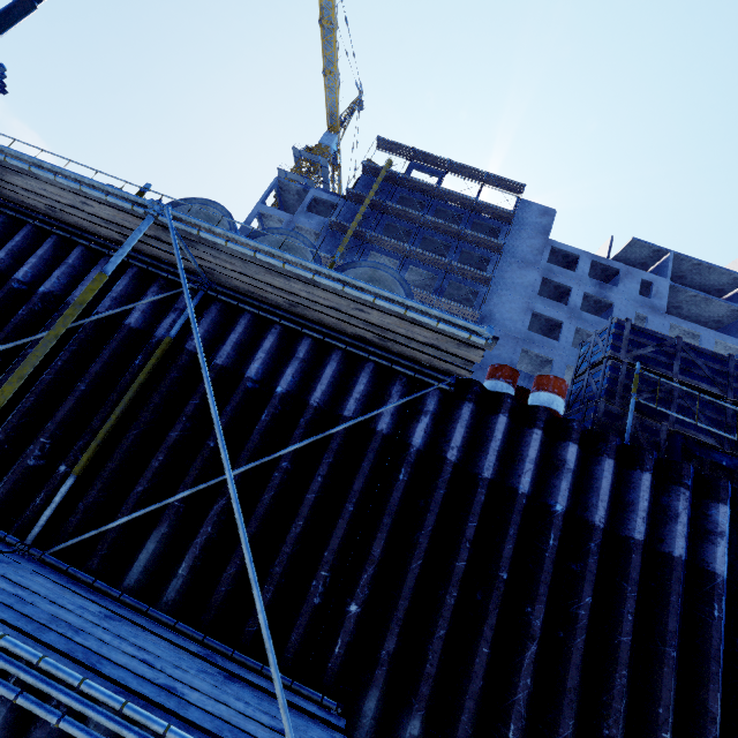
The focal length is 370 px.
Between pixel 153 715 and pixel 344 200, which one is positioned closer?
pixel 153 715

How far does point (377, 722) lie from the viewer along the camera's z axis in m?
3.95

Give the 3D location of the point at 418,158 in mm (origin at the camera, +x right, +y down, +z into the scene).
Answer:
(5188, -22278, 39062)

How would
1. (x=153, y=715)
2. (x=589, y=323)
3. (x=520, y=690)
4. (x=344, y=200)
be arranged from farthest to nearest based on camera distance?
1. (x=344, y=200)
2. (x=589, y=323)
3. (x=520, y=690)
4. (x=153, y=715)

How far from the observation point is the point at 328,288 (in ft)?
14.4

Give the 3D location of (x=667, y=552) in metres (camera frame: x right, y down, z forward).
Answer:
(3.74, 2.31, 4.63)

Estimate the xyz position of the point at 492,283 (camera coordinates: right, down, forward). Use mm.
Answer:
(11600, -8039, 34531)

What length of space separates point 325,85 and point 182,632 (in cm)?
6348

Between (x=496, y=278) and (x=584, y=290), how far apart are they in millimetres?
8283

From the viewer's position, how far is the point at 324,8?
43.8m

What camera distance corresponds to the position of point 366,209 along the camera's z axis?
34375 mm

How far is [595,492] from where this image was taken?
4.85 metres

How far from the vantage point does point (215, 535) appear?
14.8ft

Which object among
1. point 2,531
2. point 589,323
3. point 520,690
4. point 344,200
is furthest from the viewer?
point 344,200

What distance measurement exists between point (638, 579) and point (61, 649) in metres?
5.92

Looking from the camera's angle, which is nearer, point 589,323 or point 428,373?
point 428,373

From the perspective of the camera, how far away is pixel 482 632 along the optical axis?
4.21 m

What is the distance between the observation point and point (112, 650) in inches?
125

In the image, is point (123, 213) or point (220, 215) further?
point (220, 215)

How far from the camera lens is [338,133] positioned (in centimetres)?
5703

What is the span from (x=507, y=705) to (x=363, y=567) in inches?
81.2

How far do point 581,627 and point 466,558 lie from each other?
57.6 inches

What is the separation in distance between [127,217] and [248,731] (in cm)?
566
